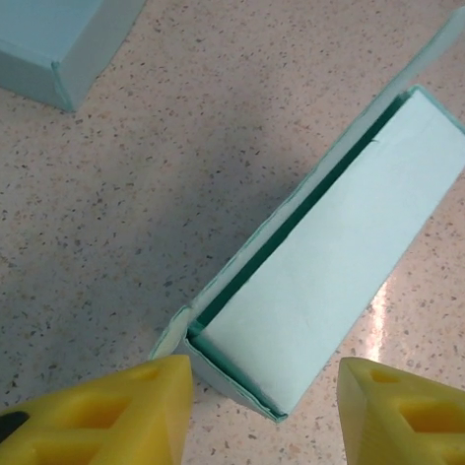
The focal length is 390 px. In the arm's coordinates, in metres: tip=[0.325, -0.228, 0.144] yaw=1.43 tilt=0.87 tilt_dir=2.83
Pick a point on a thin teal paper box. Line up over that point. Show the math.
Thin teal paper box: at (265, 325)
Going straight down, the gripper lands at: (247, 379)
Offset right in the image ~ 0.006 m
Offset up in the image ~ 0.017 m
Image right, in the arm's axes = (cos(yaw), sin(yaw)) = (cos(1.43), sin(1.43)) = (0.140, 0.990)
Image up, in the arm's axes = (-sin(yaw), cos(yaw)) = (-0.990, 0.140)
Move = offset right * image right + offset up * image up = 0.006 * (0.140, 0.990) + 0.017 * (-0.990, 0.140) = (-0.016, 0.008) m
Target = tip + move = (0.325, -0.228) + (-0.016, 0.008) = (0.309, -0.220) m
Distance to move = sqrt((-0.016)**2 + 0.008**2) = 0.018 m
Lined up before moving (within 0.02 m)? 0.018 < 0.02, so yes
